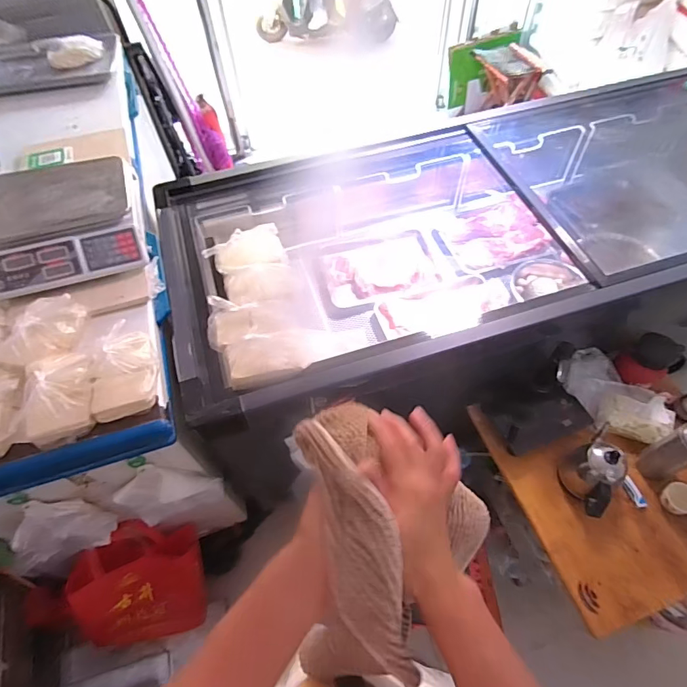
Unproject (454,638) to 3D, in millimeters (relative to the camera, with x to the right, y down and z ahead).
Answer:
(97, 258, 372)

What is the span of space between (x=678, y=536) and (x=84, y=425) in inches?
56.58

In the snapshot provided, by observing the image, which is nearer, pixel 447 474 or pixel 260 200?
pixel 447 474

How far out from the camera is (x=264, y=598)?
38.0 cm

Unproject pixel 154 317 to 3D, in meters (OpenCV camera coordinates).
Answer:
(-0.442, -0.059, 1.029)

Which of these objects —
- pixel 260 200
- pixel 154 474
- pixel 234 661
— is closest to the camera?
pixel 234 661

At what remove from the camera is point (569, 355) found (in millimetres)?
1265

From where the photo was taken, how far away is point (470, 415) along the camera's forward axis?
4.224 feet

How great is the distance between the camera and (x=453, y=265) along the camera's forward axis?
161.2 cm

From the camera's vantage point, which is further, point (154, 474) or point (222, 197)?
point (222, 197)

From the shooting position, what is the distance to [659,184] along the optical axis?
180.3 centimetres

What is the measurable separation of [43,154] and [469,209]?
1450 mm

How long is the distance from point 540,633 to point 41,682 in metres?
1.520

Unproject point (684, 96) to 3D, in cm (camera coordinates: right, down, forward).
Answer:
(126.3, -91.3, 167.1)

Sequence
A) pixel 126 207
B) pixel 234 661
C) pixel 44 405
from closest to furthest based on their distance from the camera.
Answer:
pixel 234 661 → pixel 44 405 → pixel 126 207

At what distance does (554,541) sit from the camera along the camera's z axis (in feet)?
3.557

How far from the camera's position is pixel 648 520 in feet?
3.706

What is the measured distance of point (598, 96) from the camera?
183.3 centimetres

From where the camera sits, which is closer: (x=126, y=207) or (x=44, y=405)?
(x=44, y=405)

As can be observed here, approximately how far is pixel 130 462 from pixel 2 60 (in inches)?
71.56

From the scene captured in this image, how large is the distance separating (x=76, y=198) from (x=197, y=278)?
12.52 inches

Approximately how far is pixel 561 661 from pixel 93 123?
91.90 inches

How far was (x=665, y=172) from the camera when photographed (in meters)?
1.778
